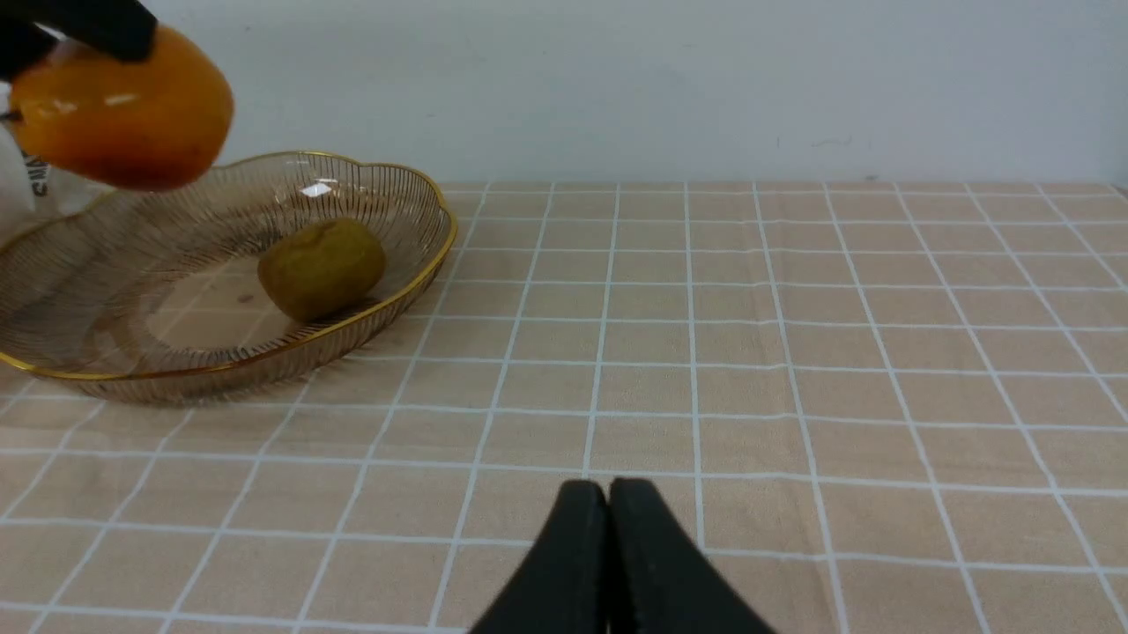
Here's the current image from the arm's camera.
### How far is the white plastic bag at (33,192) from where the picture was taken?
48.3 centimeters, roughly.

